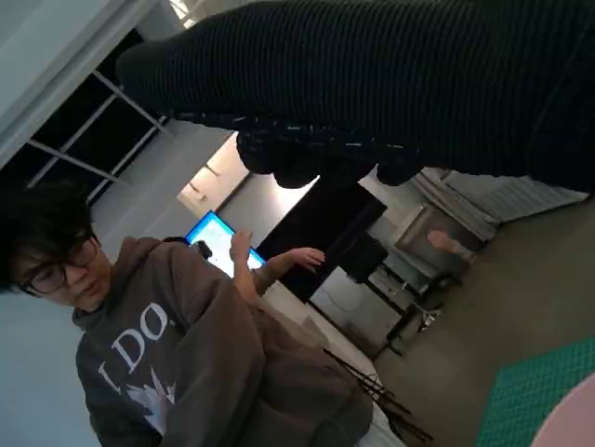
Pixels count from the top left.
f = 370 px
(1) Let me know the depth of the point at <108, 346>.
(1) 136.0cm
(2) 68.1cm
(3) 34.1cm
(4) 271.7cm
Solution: 2
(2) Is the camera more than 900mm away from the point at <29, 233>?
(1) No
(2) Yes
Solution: 1
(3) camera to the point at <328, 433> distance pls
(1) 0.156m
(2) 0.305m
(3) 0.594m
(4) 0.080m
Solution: 3
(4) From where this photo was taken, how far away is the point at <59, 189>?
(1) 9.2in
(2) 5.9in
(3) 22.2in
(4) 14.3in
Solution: 3
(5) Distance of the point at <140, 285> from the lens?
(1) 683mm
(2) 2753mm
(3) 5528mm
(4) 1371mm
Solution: 1
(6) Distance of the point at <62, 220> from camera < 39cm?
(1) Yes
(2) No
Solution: 2
